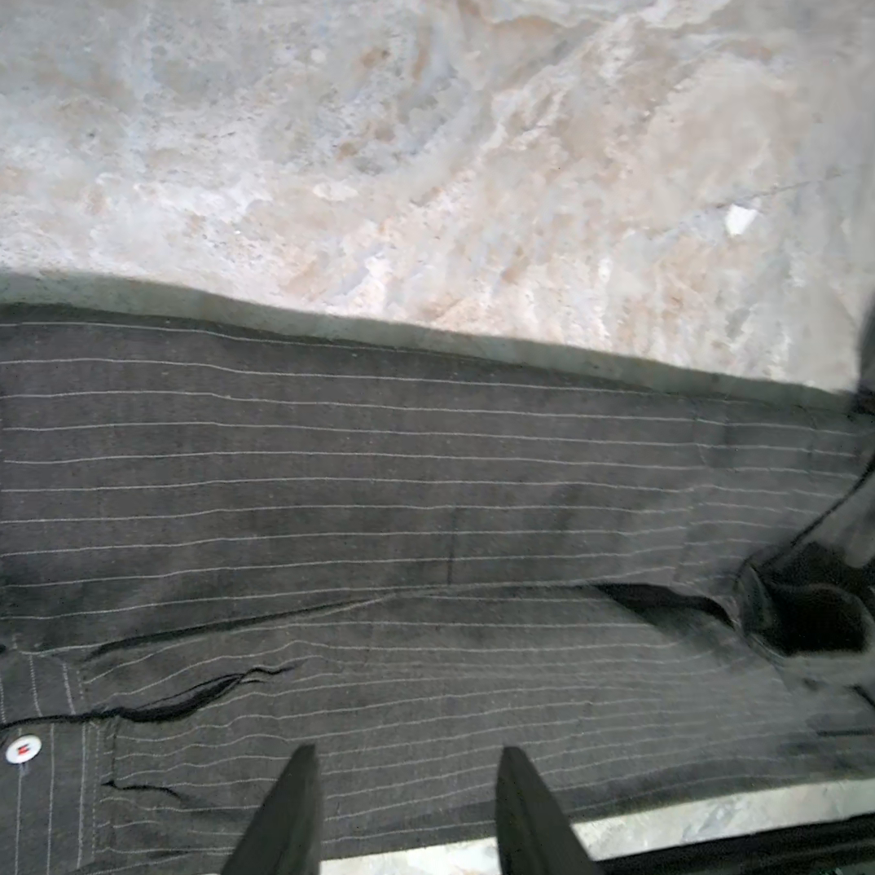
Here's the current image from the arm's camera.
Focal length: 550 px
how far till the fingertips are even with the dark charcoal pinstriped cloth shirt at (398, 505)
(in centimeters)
15.6 centimeters
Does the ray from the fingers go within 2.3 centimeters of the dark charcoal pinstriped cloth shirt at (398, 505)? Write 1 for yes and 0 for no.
0
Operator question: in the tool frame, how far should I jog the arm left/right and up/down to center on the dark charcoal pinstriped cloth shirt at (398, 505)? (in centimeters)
0.2 centimeters left, 4.5 centimeters down
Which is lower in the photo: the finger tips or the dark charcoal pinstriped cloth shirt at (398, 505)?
the finger tips
